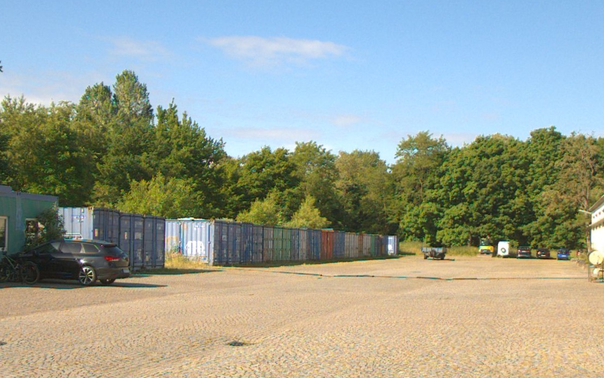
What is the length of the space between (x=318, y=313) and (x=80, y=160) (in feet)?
188

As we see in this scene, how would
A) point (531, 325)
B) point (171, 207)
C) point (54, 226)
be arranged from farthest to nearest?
point (171, 207), point (54, 226), point (531, 325)

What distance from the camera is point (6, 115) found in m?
73.4

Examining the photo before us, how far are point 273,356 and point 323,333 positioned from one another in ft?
11.6

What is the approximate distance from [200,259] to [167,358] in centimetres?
3922

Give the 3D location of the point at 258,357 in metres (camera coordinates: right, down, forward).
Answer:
(-0.62, 2.26, 12.31)

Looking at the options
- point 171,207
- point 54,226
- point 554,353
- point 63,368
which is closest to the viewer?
point 63,368

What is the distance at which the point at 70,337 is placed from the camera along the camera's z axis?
1384cm

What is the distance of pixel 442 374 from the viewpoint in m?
10.4

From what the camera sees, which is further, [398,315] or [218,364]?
[398,315]

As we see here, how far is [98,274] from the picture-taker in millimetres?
28489

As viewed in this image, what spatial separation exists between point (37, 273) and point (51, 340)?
1531 cm

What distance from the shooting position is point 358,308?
73.7 ft

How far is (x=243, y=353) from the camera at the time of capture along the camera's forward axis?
1313 centimetres

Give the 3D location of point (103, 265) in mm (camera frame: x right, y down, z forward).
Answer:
(-6432, 2353, 28333)

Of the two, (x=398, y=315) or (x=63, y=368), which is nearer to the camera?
(x=63, y=368)

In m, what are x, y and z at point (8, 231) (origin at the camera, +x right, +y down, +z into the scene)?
(-10.52, 1.44, 31.29)

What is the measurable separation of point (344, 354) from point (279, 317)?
6.87m

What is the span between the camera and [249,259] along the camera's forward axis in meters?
57.6

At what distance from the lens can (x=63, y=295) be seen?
2481 cm

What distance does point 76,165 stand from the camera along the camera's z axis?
7426cm

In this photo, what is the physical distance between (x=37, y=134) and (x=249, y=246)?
24.8 meters
